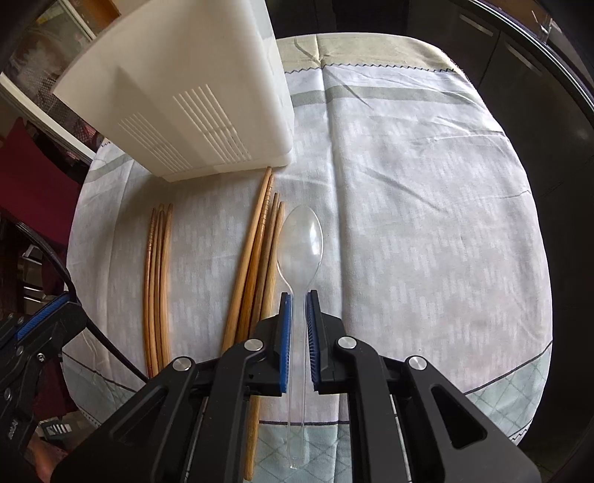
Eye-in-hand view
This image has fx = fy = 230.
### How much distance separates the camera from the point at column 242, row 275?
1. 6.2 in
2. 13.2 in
1.

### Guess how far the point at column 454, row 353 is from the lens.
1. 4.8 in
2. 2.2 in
1.

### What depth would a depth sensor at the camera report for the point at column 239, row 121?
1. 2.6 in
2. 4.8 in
2.

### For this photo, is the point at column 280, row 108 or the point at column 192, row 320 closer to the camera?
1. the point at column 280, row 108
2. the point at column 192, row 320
1.

